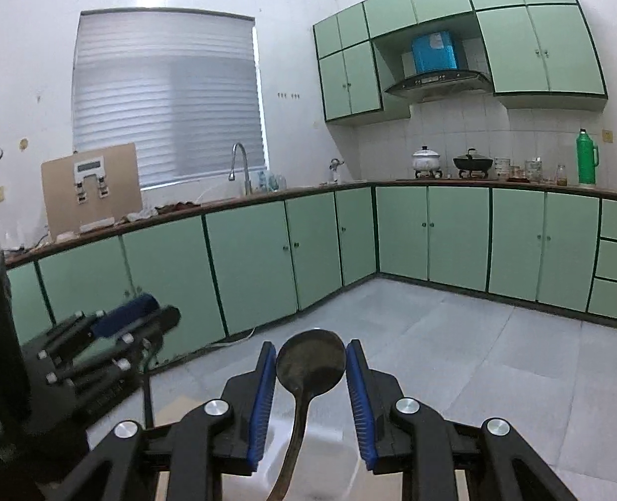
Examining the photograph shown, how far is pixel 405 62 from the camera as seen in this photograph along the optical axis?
2308 millimetres

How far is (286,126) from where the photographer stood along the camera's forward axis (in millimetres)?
2391

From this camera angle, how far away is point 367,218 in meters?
2.330

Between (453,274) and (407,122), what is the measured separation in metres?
1.444

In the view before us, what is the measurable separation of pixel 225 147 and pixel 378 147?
150.6 cm

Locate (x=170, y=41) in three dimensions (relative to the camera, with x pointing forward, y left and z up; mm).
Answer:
(1635, 980, 1510)

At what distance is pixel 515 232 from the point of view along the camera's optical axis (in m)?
1.561

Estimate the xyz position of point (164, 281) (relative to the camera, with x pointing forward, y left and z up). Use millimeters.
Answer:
(1363, 700, -144)

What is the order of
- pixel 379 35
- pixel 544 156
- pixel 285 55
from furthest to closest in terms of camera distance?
1. pixel 285 55
2. pixel 379 35
3. pixel 544 156

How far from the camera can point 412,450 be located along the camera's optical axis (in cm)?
6.2

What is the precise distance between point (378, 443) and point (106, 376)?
0.457 feet

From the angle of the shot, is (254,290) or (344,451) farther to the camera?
(254,290)

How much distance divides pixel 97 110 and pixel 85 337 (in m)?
1.965

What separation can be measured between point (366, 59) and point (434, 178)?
115.3 centimetres

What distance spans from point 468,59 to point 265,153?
6.173ft

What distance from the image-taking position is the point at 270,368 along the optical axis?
103mm

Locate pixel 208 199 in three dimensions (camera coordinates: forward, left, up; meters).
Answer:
(2.021, 0.692, 0.361)

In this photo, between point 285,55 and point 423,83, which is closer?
point 423,83

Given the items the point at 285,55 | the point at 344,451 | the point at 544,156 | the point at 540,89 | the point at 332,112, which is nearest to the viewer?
the point at 344,451

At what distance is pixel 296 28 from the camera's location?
231.1 cm

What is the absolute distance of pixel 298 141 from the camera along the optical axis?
2494 millimetres

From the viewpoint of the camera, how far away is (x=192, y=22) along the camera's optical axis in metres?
1.698
